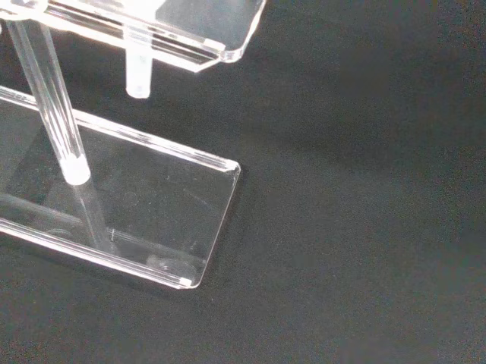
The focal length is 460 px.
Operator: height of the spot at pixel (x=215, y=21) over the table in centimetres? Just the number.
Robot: 18.5
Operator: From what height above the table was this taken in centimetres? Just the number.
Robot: 27.9
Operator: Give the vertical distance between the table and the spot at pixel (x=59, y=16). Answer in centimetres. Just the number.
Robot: 17.8
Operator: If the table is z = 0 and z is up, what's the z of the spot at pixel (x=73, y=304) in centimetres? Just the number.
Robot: 0.0
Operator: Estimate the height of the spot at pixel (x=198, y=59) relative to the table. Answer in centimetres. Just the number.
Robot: 17.9
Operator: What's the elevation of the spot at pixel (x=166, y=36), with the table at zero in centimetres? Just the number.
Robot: 18.2
